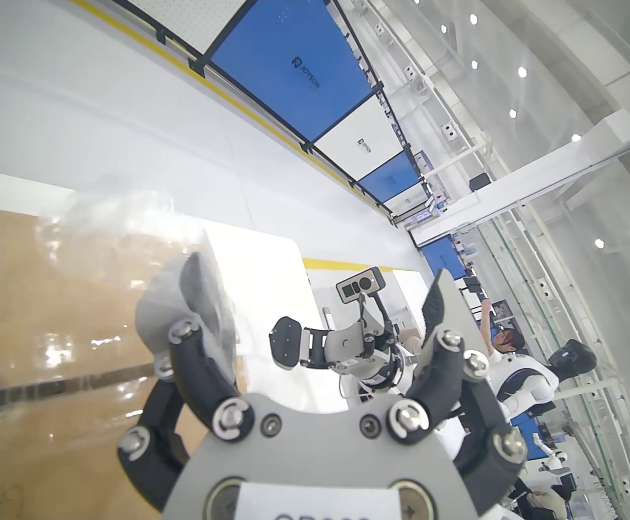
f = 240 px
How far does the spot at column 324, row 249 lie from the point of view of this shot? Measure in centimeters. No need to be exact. ~233 centimeters
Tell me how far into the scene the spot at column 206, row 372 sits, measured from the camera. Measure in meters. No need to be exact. ~0.07 meters
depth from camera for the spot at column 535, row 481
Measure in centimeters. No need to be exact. ~331 centimeters
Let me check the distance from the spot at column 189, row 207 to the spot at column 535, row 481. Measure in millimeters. ~6135 millimeters
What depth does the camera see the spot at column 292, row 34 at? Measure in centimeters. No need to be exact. ~178 centimeters
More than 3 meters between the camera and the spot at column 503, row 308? yes
